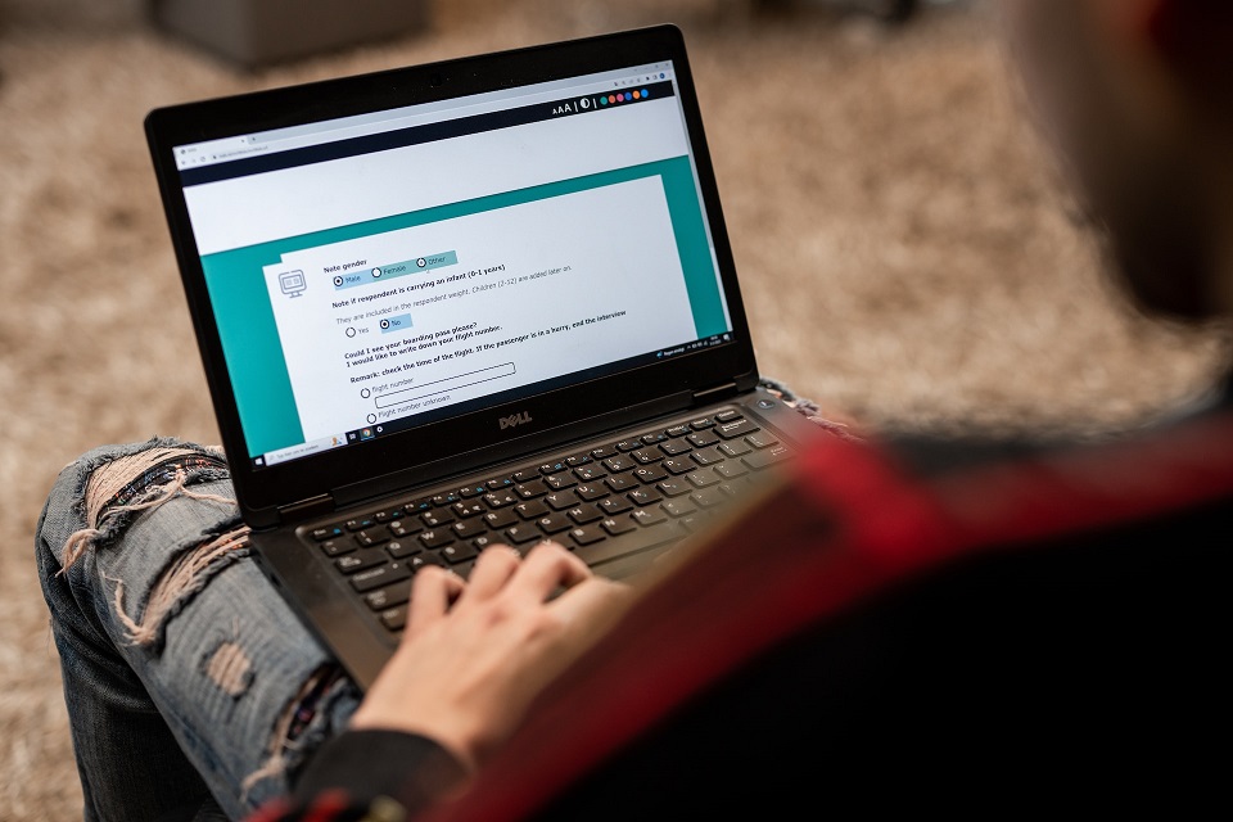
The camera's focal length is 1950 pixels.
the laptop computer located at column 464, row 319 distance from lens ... 106 centimetres.
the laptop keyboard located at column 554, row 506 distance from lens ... 102 centimetres.
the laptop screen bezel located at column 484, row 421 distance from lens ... 106 centimetres.
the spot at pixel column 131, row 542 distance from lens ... 101 centimetres.
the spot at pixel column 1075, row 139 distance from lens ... 73 centimetres.
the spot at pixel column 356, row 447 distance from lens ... 103 centimetres.
